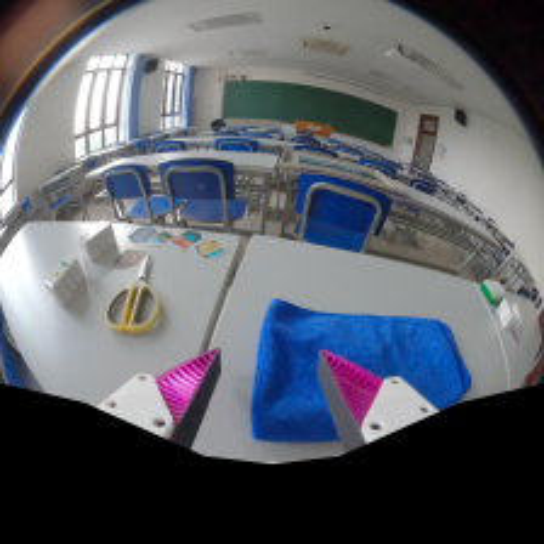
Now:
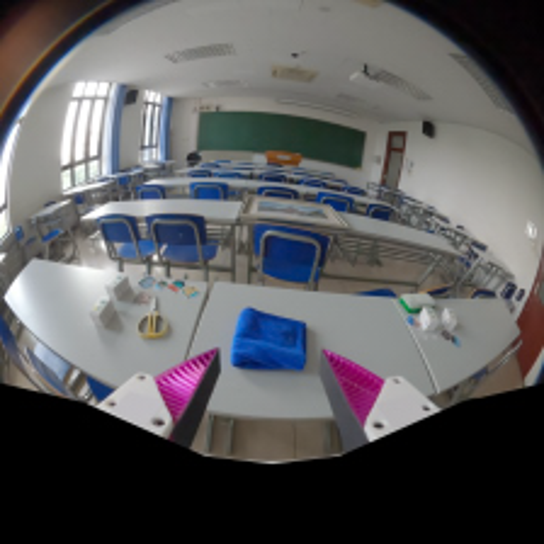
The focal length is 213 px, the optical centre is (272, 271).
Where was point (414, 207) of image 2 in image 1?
[447, 192]
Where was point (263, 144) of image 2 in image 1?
[292, 115]
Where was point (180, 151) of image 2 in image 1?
[205, 119]
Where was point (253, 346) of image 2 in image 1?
hidden
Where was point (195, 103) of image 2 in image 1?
[220, 72]
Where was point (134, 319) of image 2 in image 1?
[108, 295]
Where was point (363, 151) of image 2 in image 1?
[394, 131]
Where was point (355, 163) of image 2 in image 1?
[386, 142]
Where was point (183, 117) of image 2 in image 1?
[207, 86]
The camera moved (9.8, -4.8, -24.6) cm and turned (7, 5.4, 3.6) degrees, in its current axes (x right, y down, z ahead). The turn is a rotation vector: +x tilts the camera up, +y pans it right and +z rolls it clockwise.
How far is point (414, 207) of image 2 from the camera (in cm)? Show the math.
Match in image 1: (447, 192)
Lens distortion: too large to triangulate
Estimated depth ≈ 390.4 cm
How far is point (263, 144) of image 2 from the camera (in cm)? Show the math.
Match in image 1: (292, 115)
Lens distortion: too large to triangulate
Estimated depth ≈ 591.8 cm
